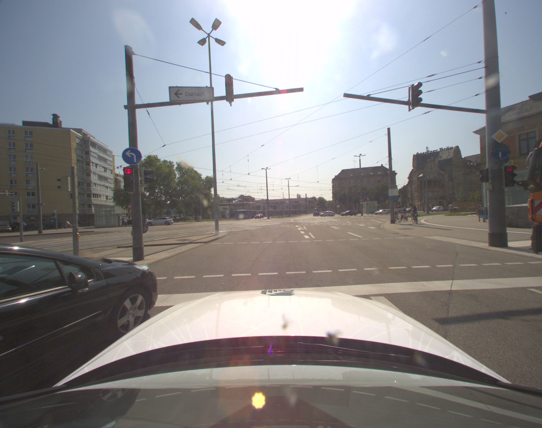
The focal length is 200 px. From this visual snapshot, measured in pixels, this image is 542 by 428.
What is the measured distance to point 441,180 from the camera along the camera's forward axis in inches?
3114

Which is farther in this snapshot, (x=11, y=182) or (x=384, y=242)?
(x=11, y=182)

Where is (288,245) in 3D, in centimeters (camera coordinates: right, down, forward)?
(69, 157, 1000)

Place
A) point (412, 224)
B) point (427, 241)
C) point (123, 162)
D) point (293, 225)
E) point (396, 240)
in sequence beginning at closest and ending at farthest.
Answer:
point (123, 162), point (427, 241), point (396, 240), point (412, 224), point (293, 225)

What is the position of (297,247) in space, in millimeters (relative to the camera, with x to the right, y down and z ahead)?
(1032, 1521, 9082)

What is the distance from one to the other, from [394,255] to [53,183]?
67871 mm

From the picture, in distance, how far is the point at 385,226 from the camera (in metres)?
19.8

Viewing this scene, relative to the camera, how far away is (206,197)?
72393 millimetres

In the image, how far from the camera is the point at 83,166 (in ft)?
170

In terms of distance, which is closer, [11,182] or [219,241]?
[219,241]

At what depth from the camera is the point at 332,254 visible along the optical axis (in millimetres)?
7513

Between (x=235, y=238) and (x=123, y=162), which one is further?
(x=235, y=238)

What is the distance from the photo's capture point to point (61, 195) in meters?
46.7

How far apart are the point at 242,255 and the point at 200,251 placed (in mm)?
2143

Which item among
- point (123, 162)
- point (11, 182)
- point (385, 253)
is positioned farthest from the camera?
point (11, 182)

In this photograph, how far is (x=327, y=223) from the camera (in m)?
25.1

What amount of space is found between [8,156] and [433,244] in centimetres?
7554

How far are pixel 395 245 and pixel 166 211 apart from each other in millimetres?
73849

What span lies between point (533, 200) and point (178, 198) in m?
75.6

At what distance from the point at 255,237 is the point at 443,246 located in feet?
32.3

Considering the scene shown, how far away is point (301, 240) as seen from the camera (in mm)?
11467

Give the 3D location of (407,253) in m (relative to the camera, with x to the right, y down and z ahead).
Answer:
(4.73, 1.44, 7.23)

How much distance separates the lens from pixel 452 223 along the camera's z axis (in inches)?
679
